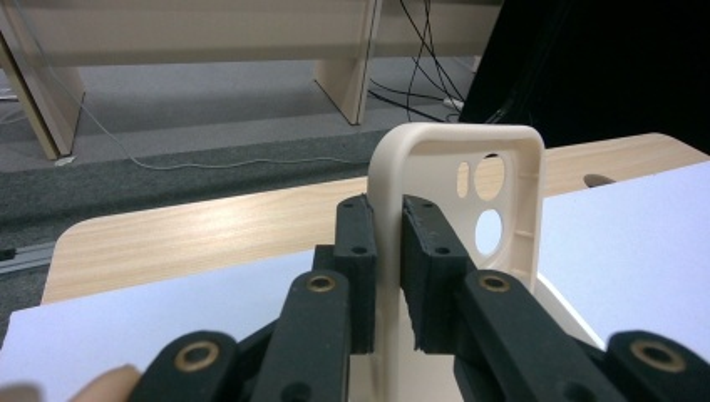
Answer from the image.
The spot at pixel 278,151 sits 1.49 m from the camera.
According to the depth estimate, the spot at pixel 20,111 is 1.47 m from the camera.
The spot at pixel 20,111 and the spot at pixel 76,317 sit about 1.79 m from each other.
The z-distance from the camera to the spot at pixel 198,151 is 1.42 m.
